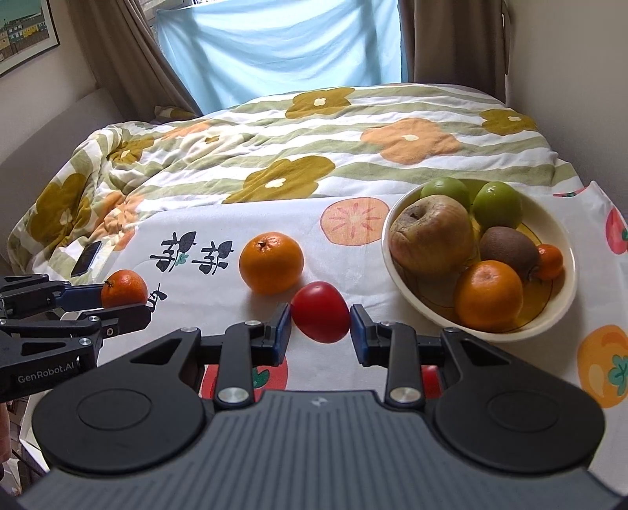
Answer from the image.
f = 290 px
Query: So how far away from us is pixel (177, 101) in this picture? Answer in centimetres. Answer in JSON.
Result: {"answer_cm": 144.0}
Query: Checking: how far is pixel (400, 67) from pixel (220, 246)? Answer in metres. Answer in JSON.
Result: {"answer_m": 1.457}
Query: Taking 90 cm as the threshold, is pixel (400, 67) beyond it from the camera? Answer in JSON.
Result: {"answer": true}
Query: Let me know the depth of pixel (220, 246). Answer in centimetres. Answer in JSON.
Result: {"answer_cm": 34.3}
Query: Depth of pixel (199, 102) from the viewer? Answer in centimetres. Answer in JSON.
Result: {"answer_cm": 151.3}
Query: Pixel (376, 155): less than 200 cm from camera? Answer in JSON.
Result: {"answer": true}
